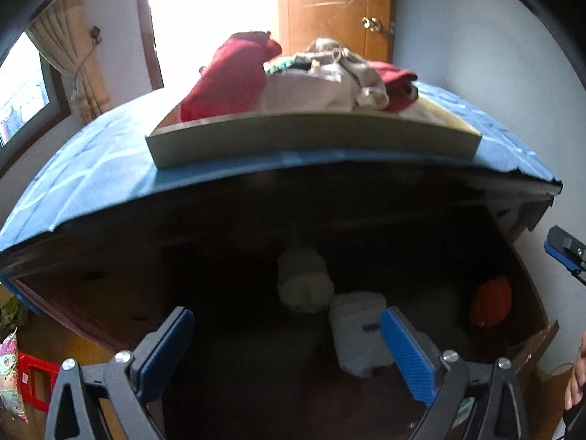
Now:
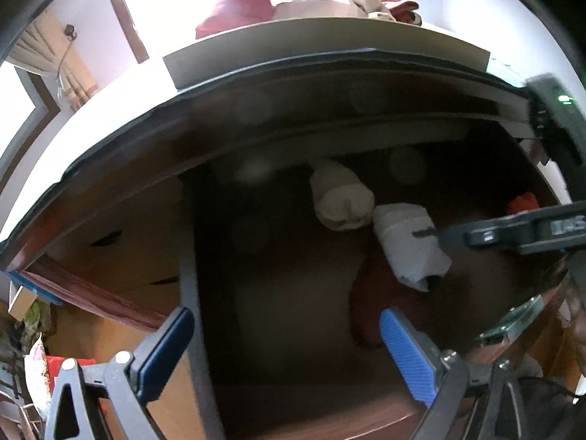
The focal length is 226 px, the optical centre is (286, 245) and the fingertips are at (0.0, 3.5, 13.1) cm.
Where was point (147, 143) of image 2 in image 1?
[131, 220]
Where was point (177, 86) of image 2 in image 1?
[158, 167]
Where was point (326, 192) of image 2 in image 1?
[290, 277]
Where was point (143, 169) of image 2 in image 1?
[127, 236]
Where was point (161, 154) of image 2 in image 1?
[143, 229]
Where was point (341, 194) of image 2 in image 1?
[303, 281]
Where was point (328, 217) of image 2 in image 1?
[288, 300]
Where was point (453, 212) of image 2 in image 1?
[417, 298]
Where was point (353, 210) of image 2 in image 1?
[312, 297]
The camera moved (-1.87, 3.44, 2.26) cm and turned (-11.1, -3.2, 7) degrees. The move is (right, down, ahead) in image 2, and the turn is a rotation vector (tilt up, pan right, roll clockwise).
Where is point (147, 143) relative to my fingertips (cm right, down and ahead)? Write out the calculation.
Match in image 1: (131, 220)
Lens distortion: too large to triangulate
Depth ≈ 11.3 cm
Right of the camera ≈ -8.8 cm
Down from the camera ≈ -6.4 cm
From the fingertips = (right, down, depth) - fingertips = (-8.8, -6.4, 11.3) - (0.0, 3.5, 13.1) = (-8.8, -9.9, -1.8) cm
Between the fingers? no
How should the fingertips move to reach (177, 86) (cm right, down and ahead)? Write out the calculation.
Match in image 1: (158, 167)
Lens distortion: too large to triangulate
Depth ≈ 11.4 cm
Right of the camera ≈ -7.5 cm
Down from the camera ≈ -11.0 cm
From the fingertips = (right, down, depth) - fingertips = (-7.5, -11.0, 11.4) - (0.0, 3.5, 13.1) = (-7.5, -14.5, -1.7) cm
Between the fingers? no
